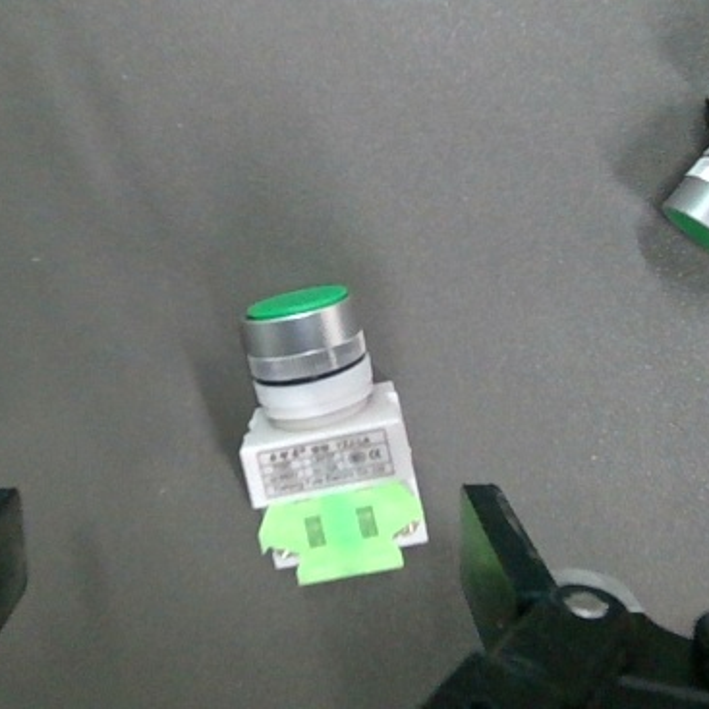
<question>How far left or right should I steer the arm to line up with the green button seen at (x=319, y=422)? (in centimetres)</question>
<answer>1.6cm right</answer>
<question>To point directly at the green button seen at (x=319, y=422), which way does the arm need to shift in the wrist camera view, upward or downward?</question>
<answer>Up</answer>
